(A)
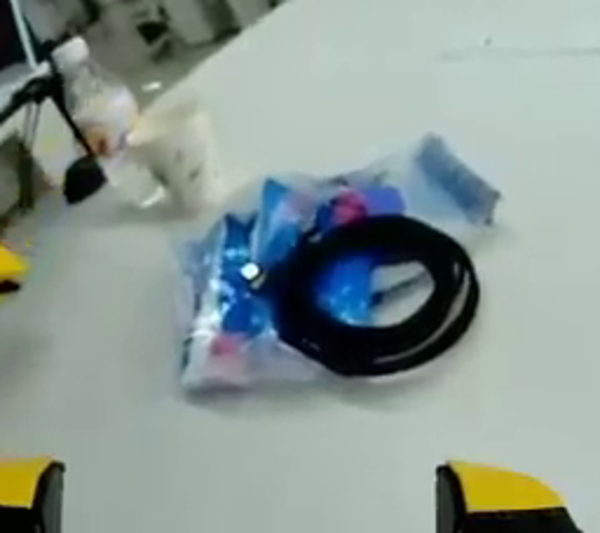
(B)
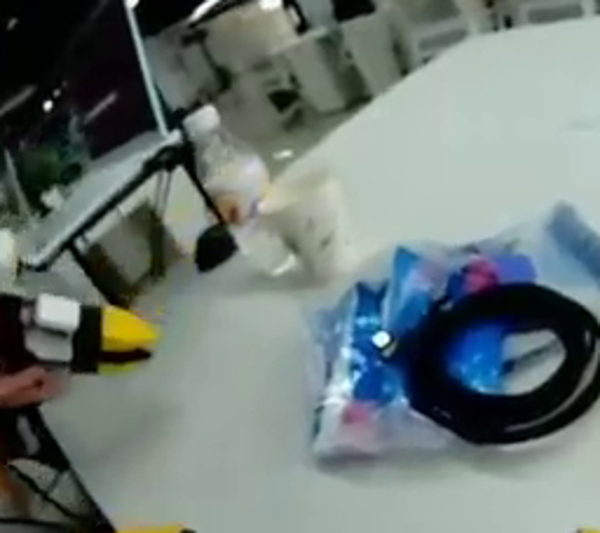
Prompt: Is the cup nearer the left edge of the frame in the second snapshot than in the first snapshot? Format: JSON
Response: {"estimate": "no"}

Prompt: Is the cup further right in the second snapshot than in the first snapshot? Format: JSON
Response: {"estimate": "yes"}

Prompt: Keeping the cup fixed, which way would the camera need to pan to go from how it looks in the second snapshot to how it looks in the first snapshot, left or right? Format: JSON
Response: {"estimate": "right"}

